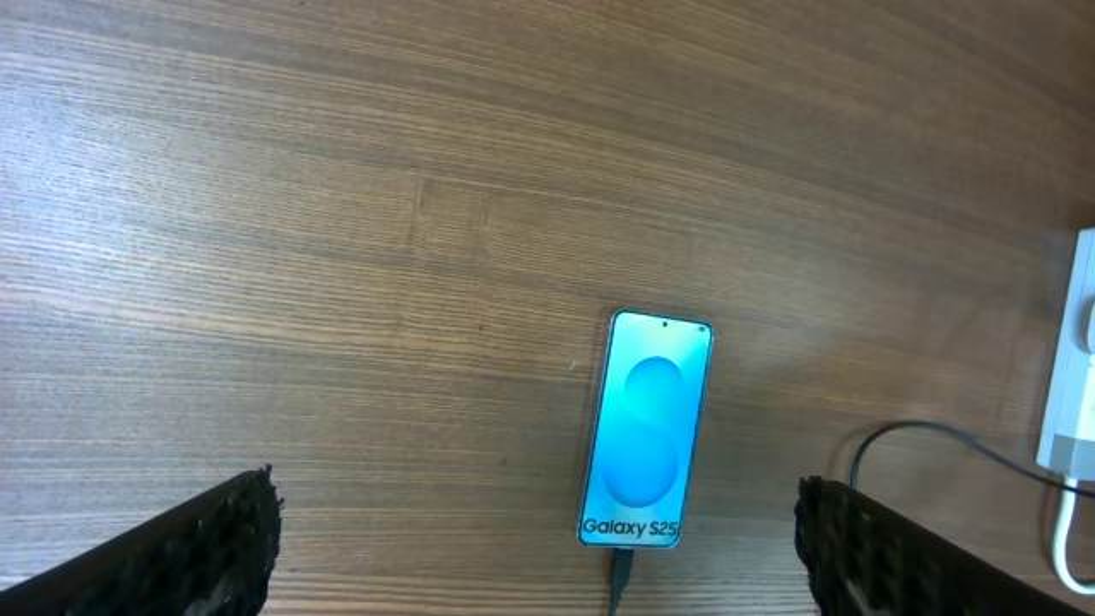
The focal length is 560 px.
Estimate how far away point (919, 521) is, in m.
0.427
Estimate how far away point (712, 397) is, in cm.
36.6
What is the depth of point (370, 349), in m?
0.302
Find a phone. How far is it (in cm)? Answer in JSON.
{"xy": [659, 344], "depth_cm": 34.3}
